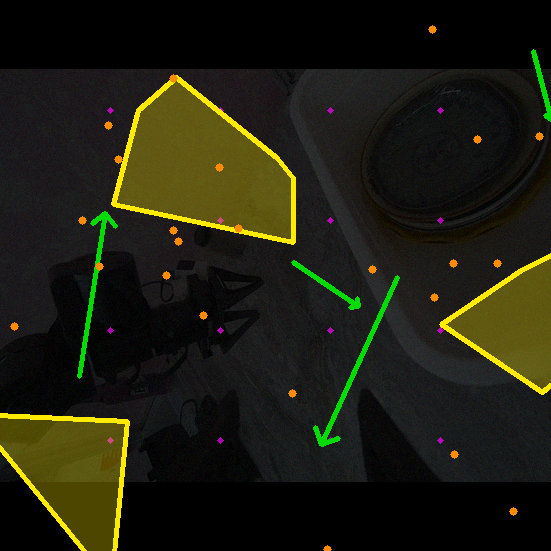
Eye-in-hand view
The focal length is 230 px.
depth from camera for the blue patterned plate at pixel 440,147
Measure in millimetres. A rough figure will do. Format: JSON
{"estimate_mm": 265}
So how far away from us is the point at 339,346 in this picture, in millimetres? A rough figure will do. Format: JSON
{"estimate_mm": 367}
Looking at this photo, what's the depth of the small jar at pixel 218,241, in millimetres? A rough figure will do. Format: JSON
{"estimate_mm": 515}
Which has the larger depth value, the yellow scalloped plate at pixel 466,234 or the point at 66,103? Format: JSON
{"estimate": "point at 66,103"}
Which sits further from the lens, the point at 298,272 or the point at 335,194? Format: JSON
{"estimate": "point at 298,272"}
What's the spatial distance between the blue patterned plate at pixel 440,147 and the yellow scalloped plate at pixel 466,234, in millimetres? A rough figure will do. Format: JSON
{"estimate_mm": 108}
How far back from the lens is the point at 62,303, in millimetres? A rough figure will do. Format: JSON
{"estimate_mm": 230}
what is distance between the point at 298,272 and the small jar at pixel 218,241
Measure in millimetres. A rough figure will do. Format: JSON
{"estimate_mm": 191}
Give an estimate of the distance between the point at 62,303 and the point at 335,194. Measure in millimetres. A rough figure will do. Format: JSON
{"estimate_mm": 266}
